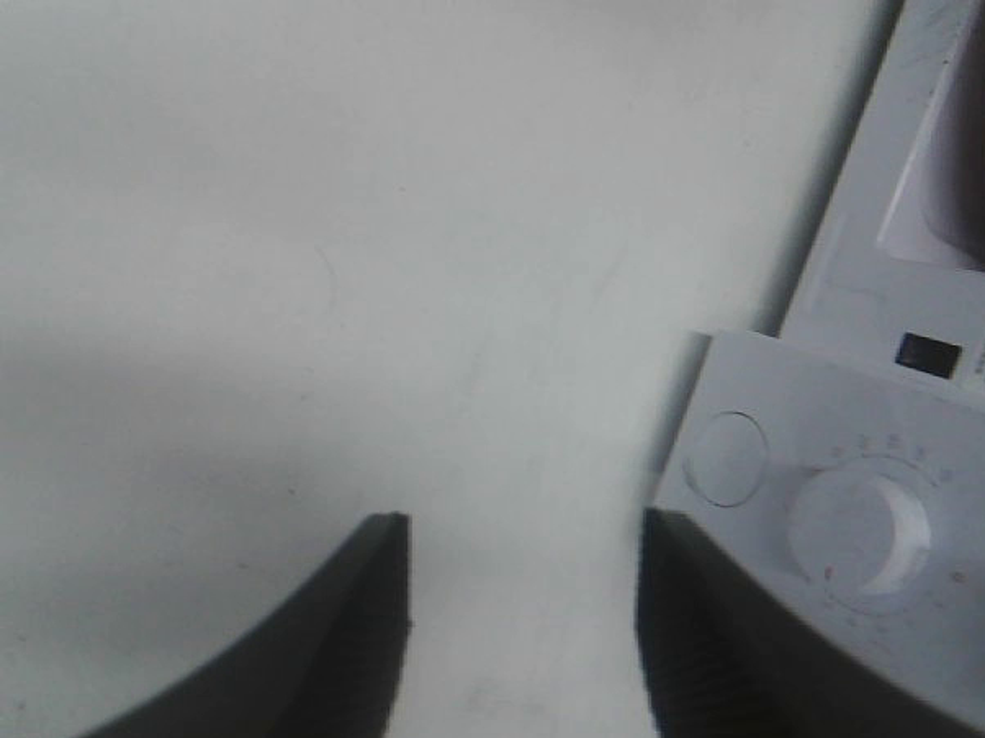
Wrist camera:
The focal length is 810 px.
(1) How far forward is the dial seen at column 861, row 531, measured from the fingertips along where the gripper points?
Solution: 0.105 m
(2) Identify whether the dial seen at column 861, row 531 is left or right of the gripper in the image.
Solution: right
